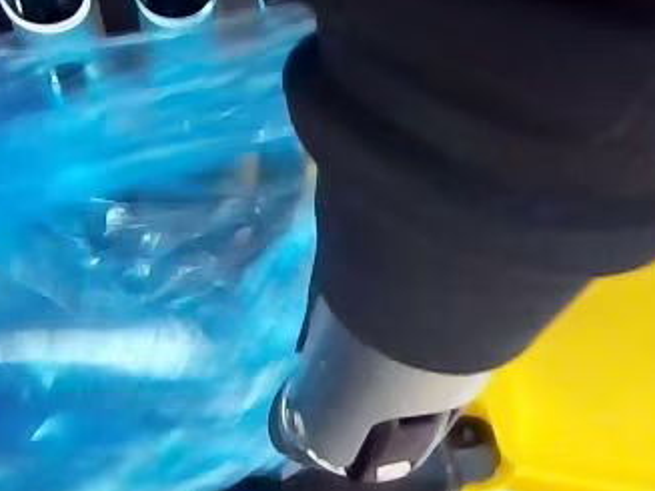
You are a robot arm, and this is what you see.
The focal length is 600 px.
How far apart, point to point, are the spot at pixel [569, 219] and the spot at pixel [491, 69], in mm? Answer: They're about 21 millimetres apart.
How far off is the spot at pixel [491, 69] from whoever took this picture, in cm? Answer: 5.5 centimetres or so.
